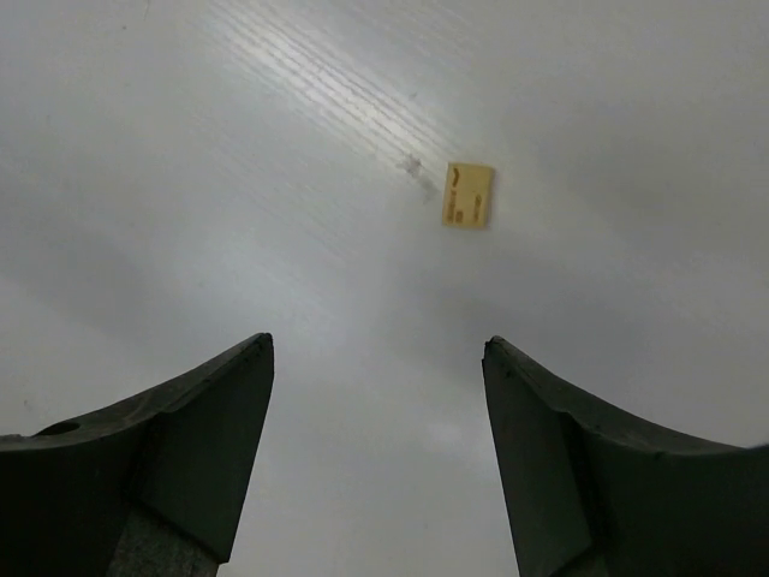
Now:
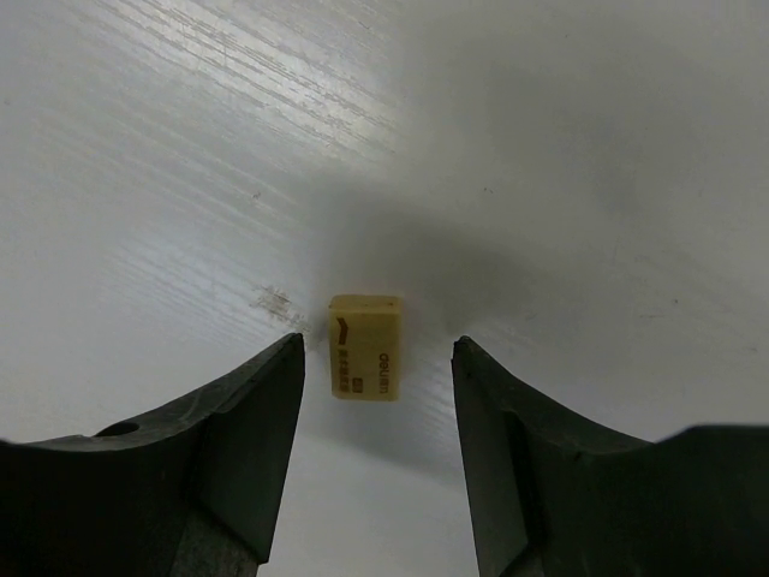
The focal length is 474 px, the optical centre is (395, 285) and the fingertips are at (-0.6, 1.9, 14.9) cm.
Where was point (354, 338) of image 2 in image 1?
[462, 183]
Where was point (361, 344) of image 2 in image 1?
[465, 187]
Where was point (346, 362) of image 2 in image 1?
[454, 199]
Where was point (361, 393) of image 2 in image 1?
[460, 222]
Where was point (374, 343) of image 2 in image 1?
[474, 186]
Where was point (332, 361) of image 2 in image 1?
[444, 200]
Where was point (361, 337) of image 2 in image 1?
[466, 182]
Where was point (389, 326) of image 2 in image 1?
[485, 177]
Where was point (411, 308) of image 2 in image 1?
[499, 175]
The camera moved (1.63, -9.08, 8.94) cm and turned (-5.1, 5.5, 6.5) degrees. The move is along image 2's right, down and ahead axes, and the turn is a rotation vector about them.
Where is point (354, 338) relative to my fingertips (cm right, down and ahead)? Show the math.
Same point in image 1: (462, 183)
Lens distortion: small
Without the rotation = (462, 183) rotated by (5.1, -5.5, -6.5) degrees = (403, 134)
Shift in y = 134 - 338 = -204 px
Pixels from centre = 134 - 285 = -151 px
Depth = (focal length × move down - pixels from centre × move ahead) / shift = (474 × (-9.08) - (-151) × 8.94) / (-204) = (-4303.92 - (-1349.94)) / (-204) = -2953.98 / (-204) = 14.5 cm
Right of the camera = (x - centre x) × depth / focal length = (354 - 395) × 14.5 / 474 = -1.3 cm
Down from the camera = (y - centre y) × depth / focal length = (338 - 285) × 14.5 / 474 = 1.6 cm
From the fingertips = (right, down, depth) - fingertips = (-1.3, 1.6, 14.5) - (-0.6, 1.9, 14.9) = (-0.7, -0.3, -0.4) cm
Between the fingers? yes
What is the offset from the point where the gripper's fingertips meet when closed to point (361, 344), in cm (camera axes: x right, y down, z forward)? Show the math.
Same point in image 1: (465, 187)
Lens distortion: small
Without the rotation = (465, 187) rotated by (5.1, -5.5, -6.5) degrees = (406, 138)
Shift in y = 138 - 344 = -206 px
Pixels from centre = 138 - 285 = -147 px
Depth = (focal length × move down - pixels from centre × move ahead) / shift = (474 × (-9.08) - (-147) × 8.94) / (-206) = (-4303.92 - (-1314.18)) / (-206) = -2989.74 / (-206) = 14.5 cm
Right of the camera = (x - centre x) × depth / focal length = (361 - 395) × 14.5 / 474 = -1.0 cm
Down from the camera = (y - centre y) × depth / focal length = (344 - 285) × 14.5 / 474 = 1.8 cm
From the fingertips = (right, down, depth) - fingertips = (-1.0, 1.8, 14.5) - (-0.6, 1.9, 14.9) = (-0.4, -0.1, -0.4) cm
Between the fingers? yes
